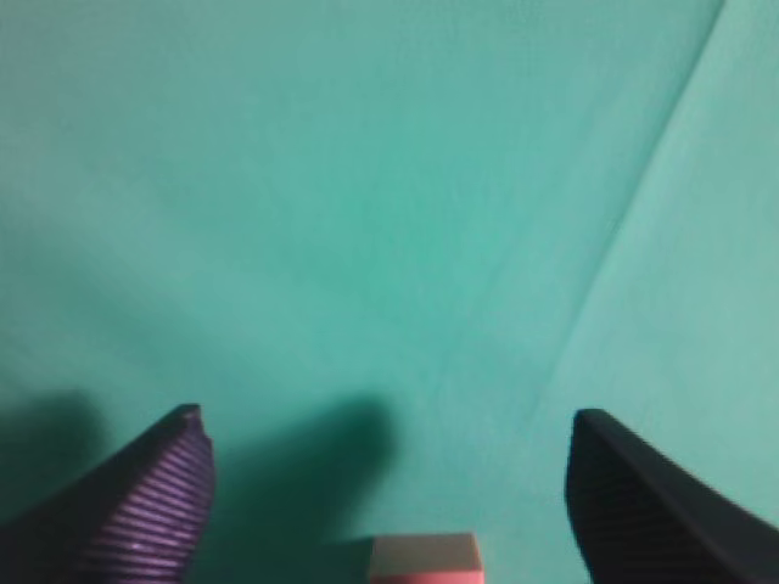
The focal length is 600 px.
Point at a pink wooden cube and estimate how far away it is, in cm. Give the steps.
Location: (447, 559)
Endpoints: (371, 559), (480, 559)
Apparent size = 480 - 371 = 109 px
True size ~ 3.0 cm
Depth = focal length * true size / apparent size = 600 * 3.0 / 109 = 16.5 cm
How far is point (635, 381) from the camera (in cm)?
17.7
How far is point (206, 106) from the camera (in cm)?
20.0
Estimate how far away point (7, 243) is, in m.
0.20
